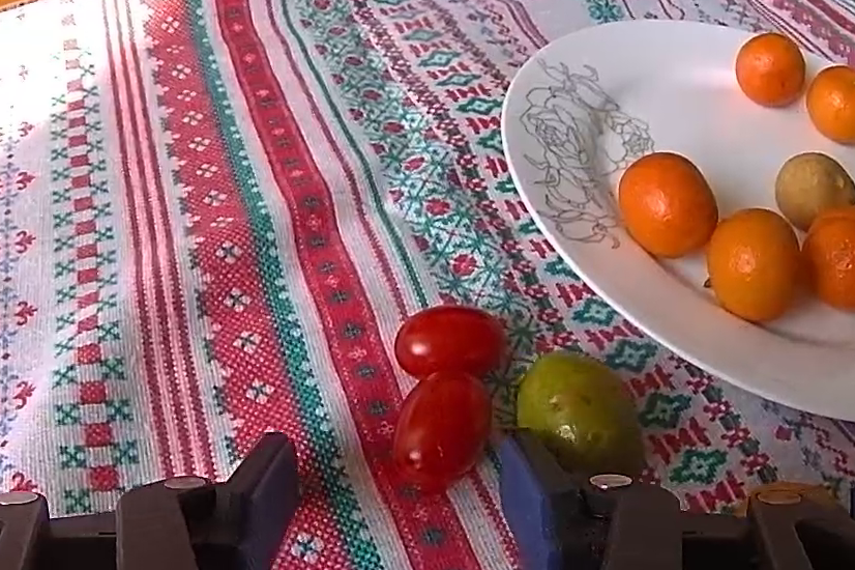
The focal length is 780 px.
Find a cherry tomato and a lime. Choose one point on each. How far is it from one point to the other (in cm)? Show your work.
Cherry tomato: pixel (440, 437), depth ≈ 16.8 cm
Lime: pixel (571, 400), depth ≈ 16.5 cm
Gap across the image ≈ 3.0 cm
Depth gap = 16.8 − 16.5 = 0.3 cm
Total distance = √(gap across the image² + depth gap²) = √(3.0² + 0.3²) = 3.0 cm
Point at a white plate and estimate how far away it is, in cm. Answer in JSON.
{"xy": [607, 96], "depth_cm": 27.4}
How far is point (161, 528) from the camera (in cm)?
9.0
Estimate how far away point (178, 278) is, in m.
0.204
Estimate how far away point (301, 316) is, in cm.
20.3
